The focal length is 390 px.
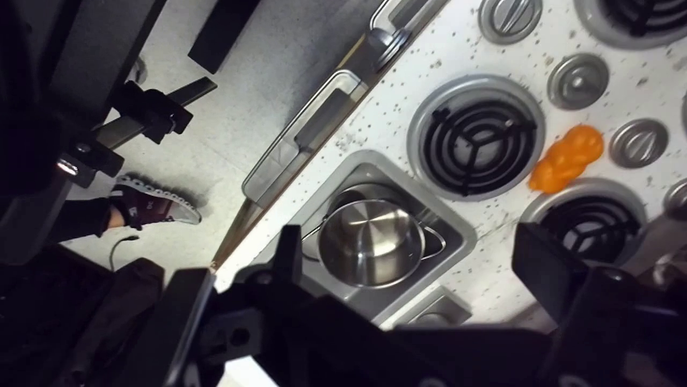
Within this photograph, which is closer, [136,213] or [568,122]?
[568,122]

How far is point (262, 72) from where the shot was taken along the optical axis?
37.58 inches

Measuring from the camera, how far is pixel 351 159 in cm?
41.8

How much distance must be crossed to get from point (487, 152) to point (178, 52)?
0.82 m

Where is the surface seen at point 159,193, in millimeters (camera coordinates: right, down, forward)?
(-490, -3, 1052)

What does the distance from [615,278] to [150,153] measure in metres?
1.15

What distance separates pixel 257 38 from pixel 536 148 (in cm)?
72.7

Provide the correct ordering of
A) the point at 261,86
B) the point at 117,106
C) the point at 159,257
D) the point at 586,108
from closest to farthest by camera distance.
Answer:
the point at 117,106
the point at 586,108
the point at 261,86
the point at 159,257

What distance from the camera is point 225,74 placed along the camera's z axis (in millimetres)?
963

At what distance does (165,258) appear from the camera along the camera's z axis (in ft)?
4.02

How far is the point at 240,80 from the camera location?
0.97 metres

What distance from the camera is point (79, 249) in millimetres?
1191

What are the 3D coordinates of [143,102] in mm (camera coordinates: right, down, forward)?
(-160, -73, 315)

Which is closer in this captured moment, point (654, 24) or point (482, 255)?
point (654, 24)

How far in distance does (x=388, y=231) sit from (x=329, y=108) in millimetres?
170

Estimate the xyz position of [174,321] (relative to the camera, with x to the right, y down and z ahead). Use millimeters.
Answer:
(-38, 29, 90)

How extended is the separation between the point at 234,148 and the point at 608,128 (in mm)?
862

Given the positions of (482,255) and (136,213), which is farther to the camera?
(136,213)

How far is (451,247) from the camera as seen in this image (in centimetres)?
46.1

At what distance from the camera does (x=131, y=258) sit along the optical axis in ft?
4.01

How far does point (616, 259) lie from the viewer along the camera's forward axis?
1.488 feet

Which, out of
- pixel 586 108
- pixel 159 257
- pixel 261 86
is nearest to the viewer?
pixel 586 108

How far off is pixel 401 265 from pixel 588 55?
287mm
